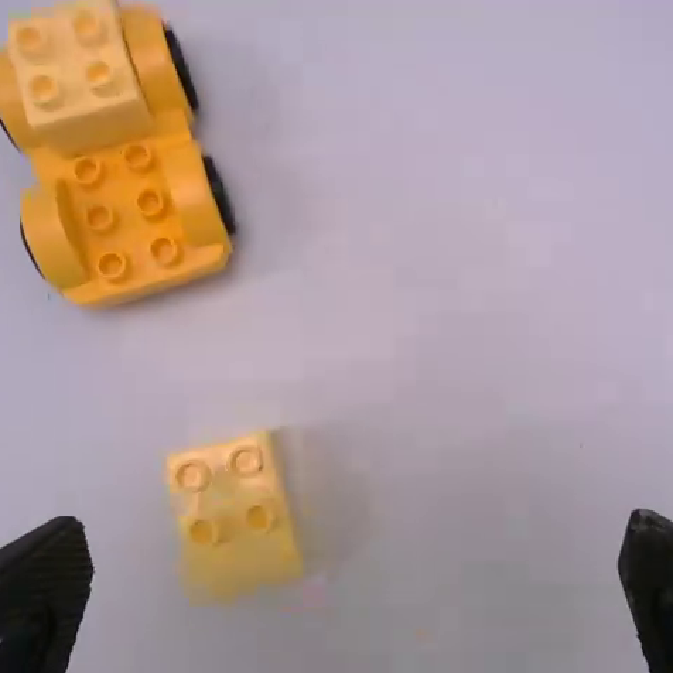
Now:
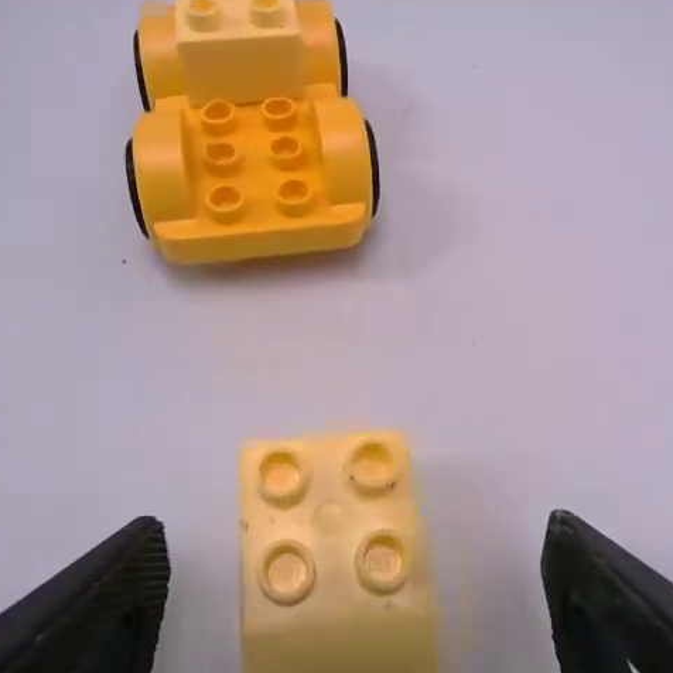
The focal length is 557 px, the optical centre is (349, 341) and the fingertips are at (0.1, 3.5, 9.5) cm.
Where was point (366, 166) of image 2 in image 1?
[214, 215]
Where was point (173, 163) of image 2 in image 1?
[60, 238]
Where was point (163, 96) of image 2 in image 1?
[31, 147]
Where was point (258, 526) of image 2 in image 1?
[182, 508]
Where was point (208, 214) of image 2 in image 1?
[101, 277]
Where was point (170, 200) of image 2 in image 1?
[67, 269]
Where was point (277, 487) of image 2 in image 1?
[190, 483]
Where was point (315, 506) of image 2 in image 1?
[215, 489]
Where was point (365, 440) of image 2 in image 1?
[239, 447]
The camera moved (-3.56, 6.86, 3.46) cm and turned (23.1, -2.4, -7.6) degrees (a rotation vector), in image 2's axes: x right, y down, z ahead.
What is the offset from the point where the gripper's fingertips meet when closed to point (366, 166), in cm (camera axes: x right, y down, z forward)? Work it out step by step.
Same point in image 1: (214, 215)
Lens distortion: small
Corrected for the turn = (214, 215) rotated by (-23.1, 2.4, 7.6) degrees = (243, 427)
Shift in y = 427 − 166 = 261 px
Pixels from centre = 427 − 341 = 86 px
Depth = (focal length × move down − pixels from centre × move ahead) / shift = (557 × 6.86 − 86 × 3.46) / 261 = (3821.02 − 297.56) / 261 = 3523.46 / 261 = 13.5 cm
Right of the camera = (x − centre x) × depth / focal length = (366 − 349) × 13.5 / 557 = 0.4 cm
Down from the camera = (y − centre y) × depth / focal length = (166 − 341) × 13.5 / 557 = -4.2 cm
From the fingertips = (right, down, depth) − fingertips = (0.4, -4.2, 13.5) − (0.1, 3.5, 9.5) = (0.3, -7.7, 4.0) cm
Would the fingertips close on that exact spot? no
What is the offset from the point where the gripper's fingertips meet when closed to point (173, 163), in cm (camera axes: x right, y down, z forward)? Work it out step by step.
Same point in image 1: (60, 238)
Lens distortion: small
Corrected for the turn = (60, 238) rotated by (-23.1, 2.4, 7.6) degrees = (91, 429)
Shift in y = 429 − 163 = 266 px
Pixels from centre = 429 − 341 = 88 px
Depth = (focal length × move down − pixels from centre × move ahead) / shift = (557 × 6.86 − 88 × 3.46) / 266 = (3821.02 − 304.48) / 266 = 3516.54 / 266 = 13.2 cm
Right of the camera = (x − centre x) × depth / focal length = (173 − 349) × 13.2 / 557 = -4.2 cm
Down from the camera = (y − centre y) × depth / focal length = (163 − 341) × 13.2 / 557 = -4.2 cm
From the fingertips = (right, down, depth) − fingertips = (-4.2, -4.2, 13.2) − (0.1, 3.5, 9.5) = (-4.3, -7.7, 3.7) cm
Would the fingertips close on that exact spot? no
